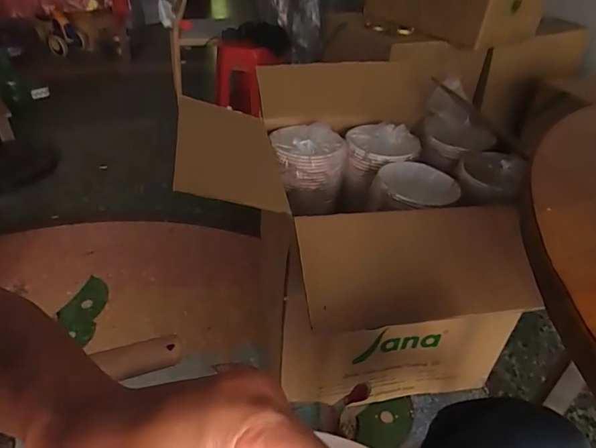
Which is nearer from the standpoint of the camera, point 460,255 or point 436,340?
point 460,255

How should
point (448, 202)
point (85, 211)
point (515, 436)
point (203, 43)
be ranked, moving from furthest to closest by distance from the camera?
point (203, 43) → point (85, 211) → point (448, 202) → point (515, 436)

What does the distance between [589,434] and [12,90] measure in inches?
106.89

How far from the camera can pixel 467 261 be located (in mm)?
672

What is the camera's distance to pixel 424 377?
1.099 meters

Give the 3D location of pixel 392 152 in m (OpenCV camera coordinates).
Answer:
(0.200, -0.152, 0.912)

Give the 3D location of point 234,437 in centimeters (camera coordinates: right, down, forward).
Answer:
(-2.2, 7.3, 14.7)

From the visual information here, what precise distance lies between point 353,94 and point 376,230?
651 mm

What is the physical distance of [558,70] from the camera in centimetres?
154.7

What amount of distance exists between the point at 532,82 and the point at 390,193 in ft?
3.739

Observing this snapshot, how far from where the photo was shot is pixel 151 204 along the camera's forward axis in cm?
184.8

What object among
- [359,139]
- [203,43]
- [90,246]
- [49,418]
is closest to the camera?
[49,418]

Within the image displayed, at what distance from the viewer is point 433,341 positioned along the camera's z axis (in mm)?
1016

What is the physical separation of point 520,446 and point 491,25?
140.1 cm

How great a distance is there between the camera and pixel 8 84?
2143 mm

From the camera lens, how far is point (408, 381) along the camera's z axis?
43.21 inches

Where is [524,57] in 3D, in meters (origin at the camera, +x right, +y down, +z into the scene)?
(0.830, -0.611, 1.575)

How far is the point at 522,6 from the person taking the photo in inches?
53.50

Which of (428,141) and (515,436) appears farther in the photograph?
(428,141)

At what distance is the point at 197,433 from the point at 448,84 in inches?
41.76

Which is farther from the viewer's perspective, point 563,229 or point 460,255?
point 460,255

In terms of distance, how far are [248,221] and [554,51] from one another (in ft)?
4.202

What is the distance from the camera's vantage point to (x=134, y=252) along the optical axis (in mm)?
1537
